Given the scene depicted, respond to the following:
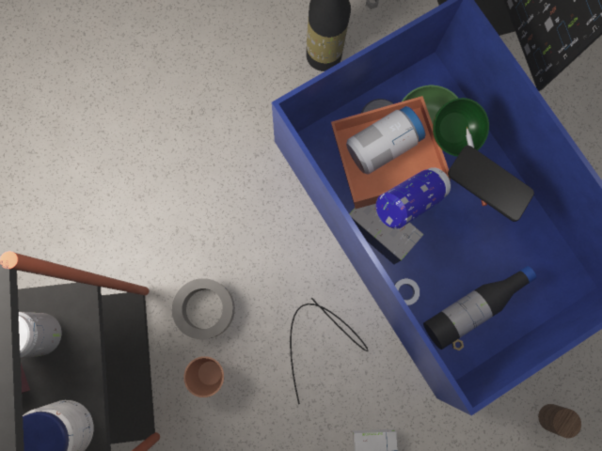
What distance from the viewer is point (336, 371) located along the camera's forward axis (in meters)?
1.144

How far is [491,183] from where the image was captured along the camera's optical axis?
1055 millimetres

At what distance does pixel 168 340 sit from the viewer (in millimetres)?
1147

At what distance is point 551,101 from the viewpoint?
124.3 centimetres

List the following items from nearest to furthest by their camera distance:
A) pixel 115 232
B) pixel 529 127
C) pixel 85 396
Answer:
pixel 85 396
pixel 529 127
pixel 115 232

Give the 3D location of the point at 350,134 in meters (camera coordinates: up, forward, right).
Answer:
(0.178, 1.161, 0.097)

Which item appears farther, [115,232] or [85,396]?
[115,232]

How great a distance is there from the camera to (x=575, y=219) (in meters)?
1.114

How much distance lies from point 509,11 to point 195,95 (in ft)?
2.117

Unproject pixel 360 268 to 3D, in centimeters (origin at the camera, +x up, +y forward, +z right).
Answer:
(-8.0, 110.7, 11.2)

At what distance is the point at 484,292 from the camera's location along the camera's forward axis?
111.8 centimetres

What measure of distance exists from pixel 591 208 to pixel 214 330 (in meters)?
0.712

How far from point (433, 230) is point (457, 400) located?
14.12 inches

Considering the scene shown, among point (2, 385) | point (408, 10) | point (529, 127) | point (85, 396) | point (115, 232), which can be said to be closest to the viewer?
point (2, 385)

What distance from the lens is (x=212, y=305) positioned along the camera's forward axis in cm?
115.9

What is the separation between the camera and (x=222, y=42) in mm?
1250

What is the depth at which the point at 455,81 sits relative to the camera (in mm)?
1241

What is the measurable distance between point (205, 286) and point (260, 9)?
1.968ft

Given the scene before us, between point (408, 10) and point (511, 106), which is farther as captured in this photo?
point (408, 10)

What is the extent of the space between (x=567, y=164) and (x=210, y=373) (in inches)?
29.76

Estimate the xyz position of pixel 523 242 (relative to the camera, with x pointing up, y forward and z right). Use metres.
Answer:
(-0.035, 1.190, 0.446)

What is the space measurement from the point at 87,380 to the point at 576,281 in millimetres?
921

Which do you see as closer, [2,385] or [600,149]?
[2,385]
